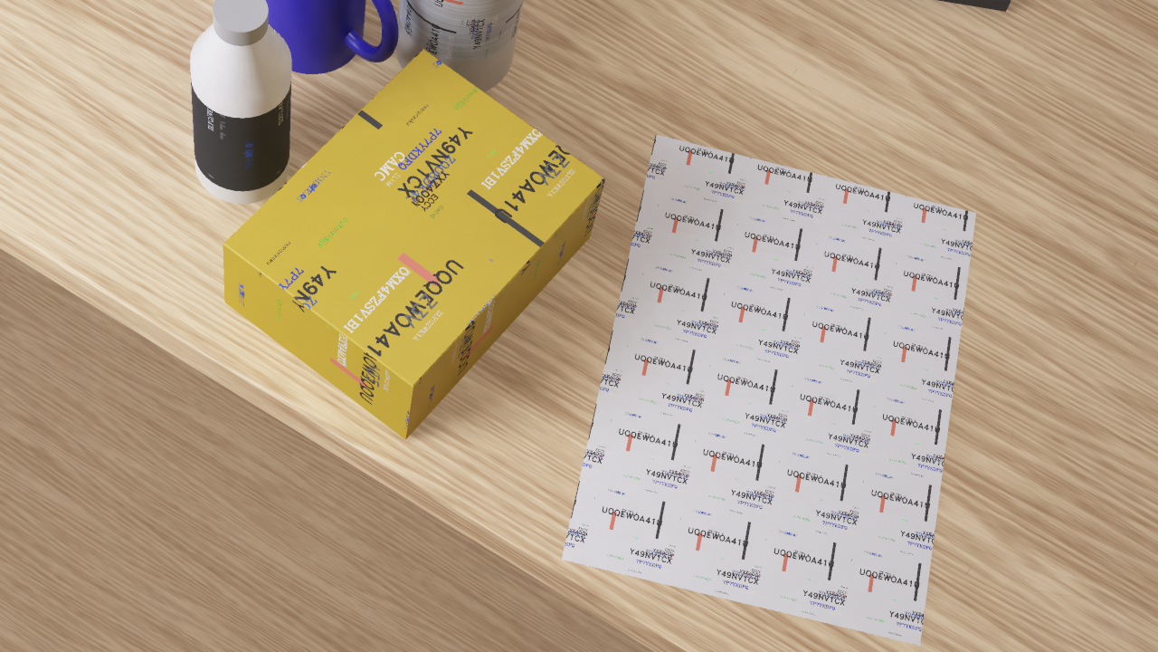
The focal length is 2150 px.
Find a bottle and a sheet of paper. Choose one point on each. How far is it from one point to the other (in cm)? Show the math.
Bottle: at (241, 103), depth ≈ 120.2 cm
Sheet of paper: at (777, 391), depth ≈ 128.7 cm
Offset across the image ≈ 34.9 cm
Depth offset = 128.7 - 120.2 = 8.5 cm
Distance = sqrt(offset across the image^2 + depth offset^2) = sqrt(34.9^2 + 8.5^2) = 35.9 cm
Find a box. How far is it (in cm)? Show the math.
Position in the image: (411, 242)
Edge pixels: (299, 358), (519, 117)
Size in the image = sqrt((519 - 299)^2 + (358 - 117)^2) = 326 px
Physical size ≈ 19.1 cm
Depth = focal length * physical size / size in the image = 2150 * 19.1 / 326 = 126.0 cm
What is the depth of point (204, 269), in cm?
127.4
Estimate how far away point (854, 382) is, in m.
1.297
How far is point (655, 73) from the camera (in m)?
1.383
